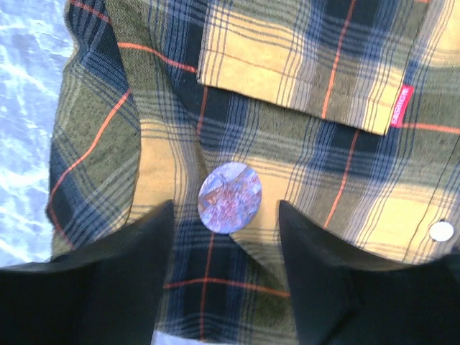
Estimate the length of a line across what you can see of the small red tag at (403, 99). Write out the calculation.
True size ~ 2.6 cm
Edges: (395, 127), (408, 84)
Size in pixels = sqrt((408 - 395)**2 + (127 - 84)**2) = 45 px
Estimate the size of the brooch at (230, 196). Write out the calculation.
True size ~ 4.4 cm
Edges: (230, 162), (230, 233)
Size in pixels = 233 - 162 = 71 px
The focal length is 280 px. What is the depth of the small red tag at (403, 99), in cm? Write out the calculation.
Distance = focal length * true size / size in pixels = 280 * 2.6 / 45 = 16.2 cm
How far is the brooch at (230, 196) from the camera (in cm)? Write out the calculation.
Distance = focal length * true size / size in pixels = 280 * 4.4 / 71 = 17.4 cm
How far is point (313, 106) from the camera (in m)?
0.162
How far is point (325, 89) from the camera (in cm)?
16.2
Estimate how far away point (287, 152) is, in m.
0.173
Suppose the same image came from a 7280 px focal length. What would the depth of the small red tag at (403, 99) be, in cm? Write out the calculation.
Distance = focal length * true size / size in pixels = 7280 * 2.6 / 45 = 420.6 cm
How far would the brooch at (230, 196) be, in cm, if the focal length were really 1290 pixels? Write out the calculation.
Distance = focal length * true size / size in pixels = 1290 * 4.4 / 71 = 79.9 cm
